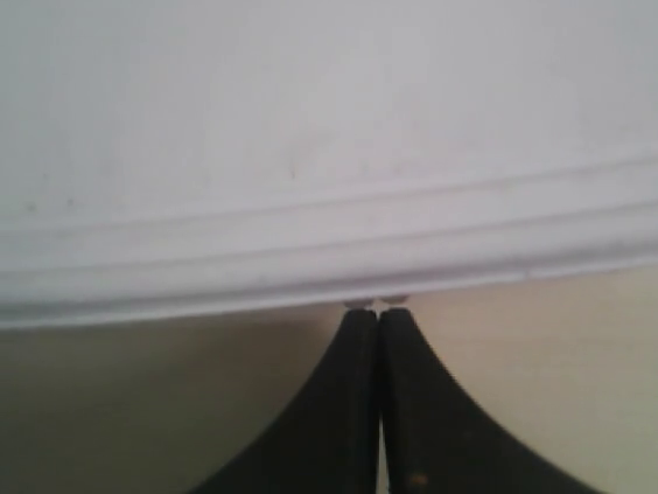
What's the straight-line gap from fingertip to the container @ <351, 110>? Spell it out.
sixty-nine millimetres
